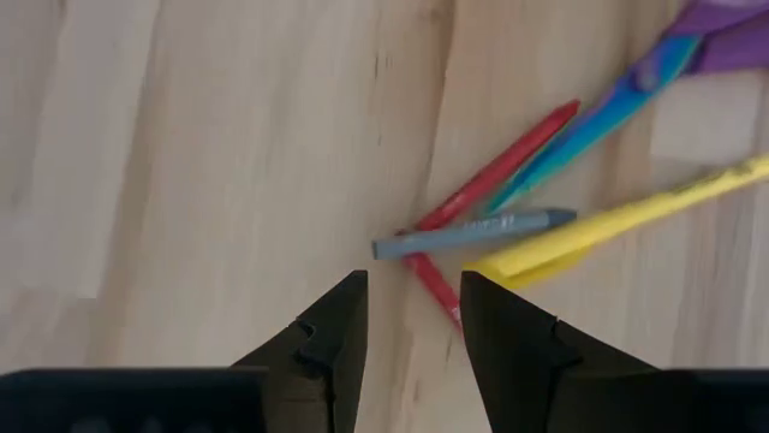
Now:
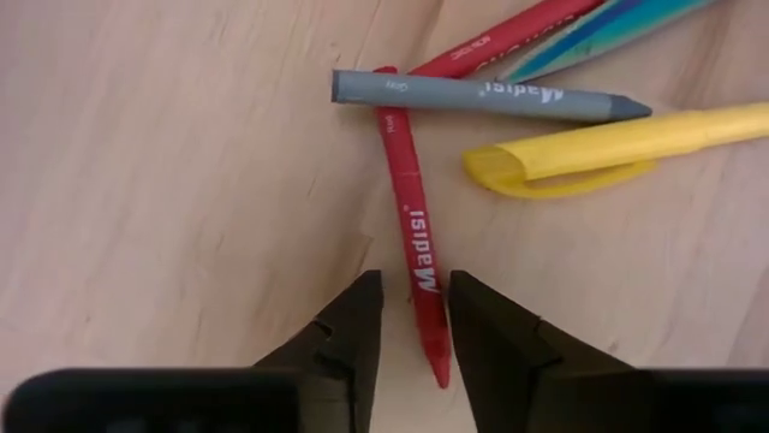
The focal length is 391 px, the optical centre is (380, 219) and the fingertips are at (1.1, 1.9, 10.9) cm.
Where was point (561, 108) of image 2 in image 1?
[517, 227]
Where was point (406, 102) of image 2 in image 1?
[419, 249]
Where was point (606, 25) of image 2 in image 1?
[534, 172]
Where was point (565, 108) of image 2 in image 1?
[520, 227]
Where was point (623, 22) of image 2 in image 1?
[545, 168]
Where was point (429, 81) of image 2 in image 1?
[430, 233]
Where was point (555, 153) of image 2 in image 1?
[518, 257]
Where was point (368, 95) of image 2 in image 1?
[395, 252]
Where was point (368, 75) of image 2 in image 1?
[392, 239]
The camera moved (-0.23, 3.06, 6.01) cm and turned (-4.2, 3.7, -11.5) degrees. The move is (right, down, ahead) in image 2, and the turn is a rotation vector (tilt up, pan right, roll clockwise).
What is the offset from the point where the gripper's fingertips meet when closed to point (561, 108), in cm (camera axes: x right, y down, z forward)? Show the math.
Same point in image 1: (517, 227)
Lens distortion: small
Without the rotation = (517, 227) rotated by (4.2, -3.7, 11.5) degrees = (488, 223)
Disparity in y = 223 - 108 = 115 px
Pixels from centre = 223 - 219 = 4 px
Depth = (focal length · move down - pixels from centre · move ahead) / disparity = (391 · 3.06 - 4 · 6.01) / 115 = (1196.46 - 24.04) / 115 = 1172.42 / 115 = 10.2 cm
Right of the camera = (x - centre x) · depth / focal length = (561 - 380) · 10.2 / 391 = 4.7 cm
Down from the camera = (y - centre y) · depth / focal length = (108 - 219) · 10.2 / 391 = -2.9 cm
From the fingertips = (right, down, depth) - fingertips = (4.7, -2.9, 10.2) - (1.1, 1.9, 10.9) = (3.6, -4.8, -0.7) cm
Between the fingers? no
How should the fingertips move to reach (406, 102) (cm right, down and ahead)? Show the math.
Same point in image 1: (419, 249)
Lens distortion: small
Without the rotation = (419, 249) rotated by (4.2, -3.7, 11.5) degrees = (390, 225)
Disparity in y = 225 - 102 = 123 px
Pixels from centre = 225 - 219 = 6 px
Depth = (focal length · move down - pixels from centre · move ahead) / disparity = (391 · 3.06 - 6 · 6.01) / 123 = (1196.46 - 36.06) / 123 = 1160.4 / 123 = 9.4 cm
Right of the camera = (x - centre x) · depth / focal length = (406 - 380) · 9.4 / 391 = 0.6 cm
Down from the camera = (y - centre y) · depth / focal length = (102 - 219) · 9.4 / 391 = -2.8 cm
From the fingertips = (right, down, depth) - fingertips = (0.6, -2.8, 9.4) - (1.1, 1.9, 10.9) = (-0.5, -4.7, -1.5) cm
Between the fingers? no
